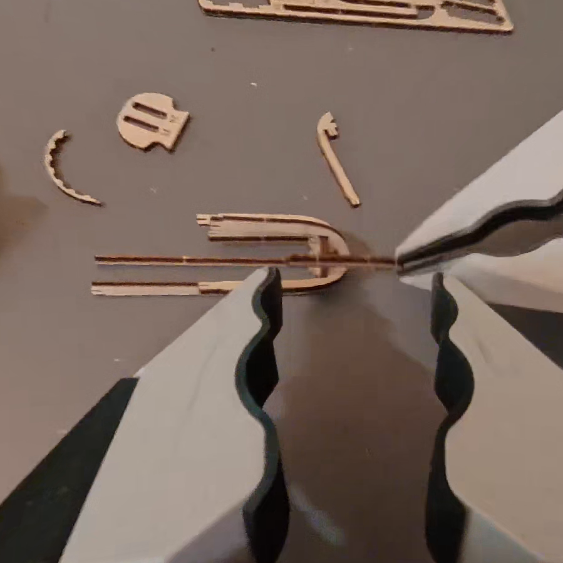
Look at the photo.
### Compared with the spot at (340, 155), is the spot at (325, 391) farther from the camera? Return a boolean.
False

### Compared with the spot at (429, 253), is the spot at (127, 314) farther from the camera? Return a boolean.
True

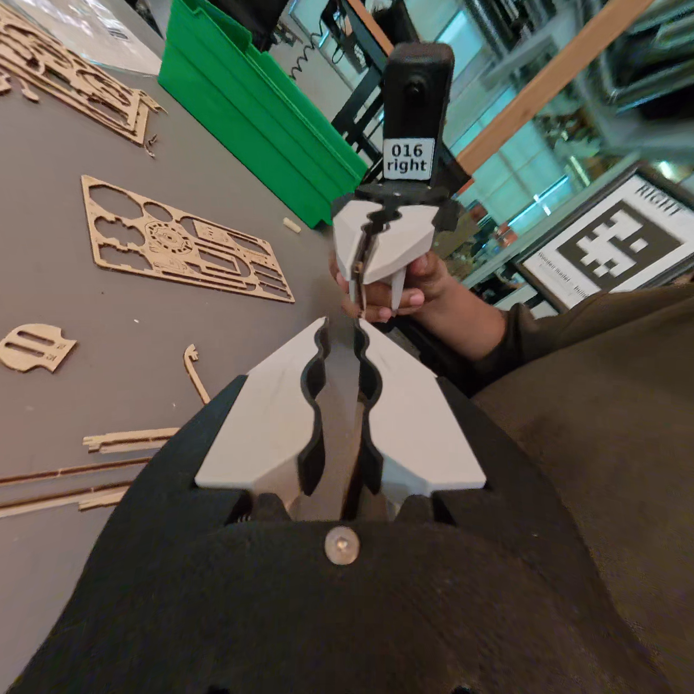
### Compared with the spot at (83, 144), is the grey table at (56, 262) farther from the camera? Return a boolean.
False

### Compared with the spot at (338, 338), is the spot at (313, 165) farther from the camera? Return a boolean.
True

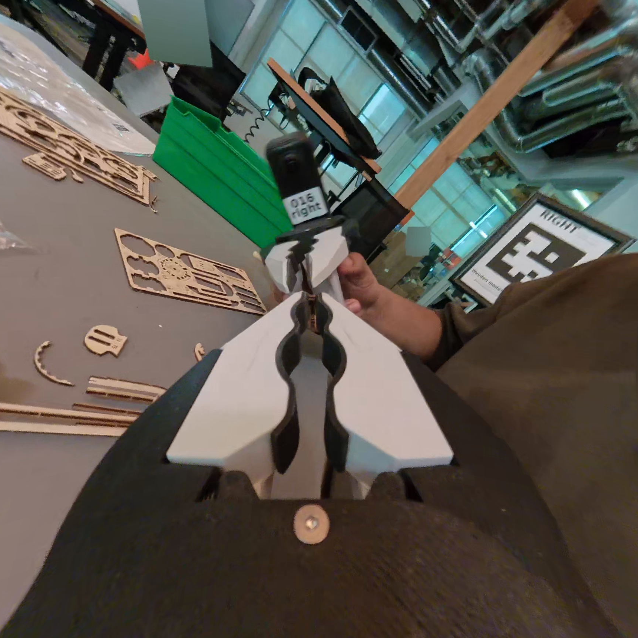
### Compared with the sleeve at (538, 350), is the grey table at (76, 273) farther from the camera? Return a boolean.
False

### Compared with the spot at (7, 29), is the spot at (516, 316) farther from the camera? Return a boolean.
False

